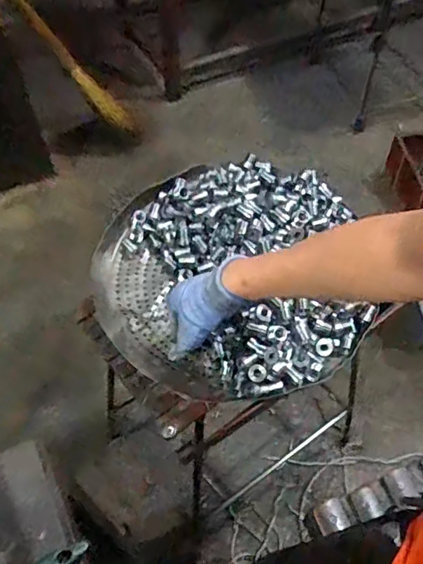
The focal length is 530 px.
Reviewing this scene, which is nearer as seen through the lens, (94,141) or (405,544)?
(405,544)

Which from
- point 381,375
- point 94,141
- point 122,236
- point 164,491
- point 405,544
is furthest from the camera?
point 94,141

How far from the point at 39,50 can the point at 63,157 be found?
0.350 metres

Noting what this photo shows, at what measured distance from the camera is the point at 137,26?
211.2 centimetres

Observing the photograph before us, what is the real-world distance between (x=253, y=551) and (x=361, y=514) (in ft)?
2.038

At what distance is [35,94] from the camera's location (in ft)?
5.699

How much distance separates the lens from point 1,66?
5.445ft

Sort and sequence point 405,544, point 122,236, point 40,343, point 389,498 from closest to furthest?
point 405,544
point 389,498
point 122,236
point 40,343

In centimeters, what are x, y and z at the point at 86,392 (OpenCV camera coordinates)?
(-35.6, 32.1, 150.6)

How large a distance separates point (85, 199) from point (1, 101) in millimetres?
408

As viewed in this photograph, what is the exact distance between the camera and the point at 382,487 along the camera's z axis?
0.629m

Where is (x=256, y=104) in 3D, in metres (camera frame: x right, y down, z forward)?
(0.186, -0.705, 2.175)

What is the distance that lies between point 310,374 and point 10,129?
1.508m

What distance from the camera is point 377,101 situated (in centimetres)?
202.5

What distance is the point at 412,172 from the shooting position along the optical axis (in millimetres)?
1700

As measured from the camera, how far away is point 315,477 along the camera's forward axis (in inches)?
47.64

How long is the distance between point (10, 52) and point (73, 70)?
0.188m

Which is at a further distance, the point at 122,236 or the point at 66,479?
the point at 66,479

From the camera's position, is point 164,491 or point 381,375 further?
point 381,375

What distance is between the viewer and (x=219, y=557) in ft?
3.710

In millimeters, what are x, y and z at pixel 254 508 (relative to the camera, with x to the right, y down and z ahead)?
(101, 529, 1182)

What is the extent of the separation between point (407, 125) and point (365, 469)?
144.5cm

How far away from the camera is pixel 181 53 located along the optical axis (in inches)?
85.06
